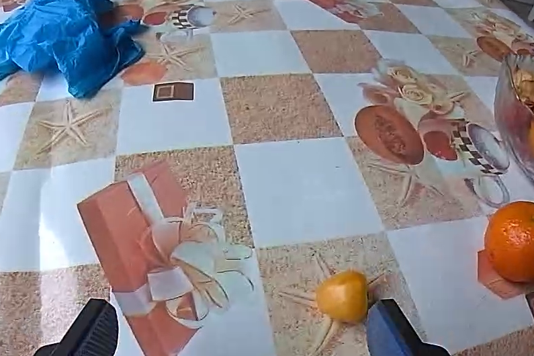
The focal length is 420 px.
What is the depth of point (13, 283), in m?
0.164
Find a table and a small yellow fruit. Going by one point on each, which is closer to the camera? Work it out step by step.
Table: pixel (293, 167), depth ≈ 21.4 cm
Small yellow fruit: pixel (343, 295), depth ≈ 15.1 cm
Compare the depths: 15.1 < 21.4
Closer to the camera: small yellow fruit
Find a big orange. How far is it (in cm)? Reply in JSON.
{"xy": [521, 241], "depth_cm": 15.6}
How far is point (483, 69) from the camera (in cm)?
29.7
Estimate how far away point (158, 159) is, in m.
0.215
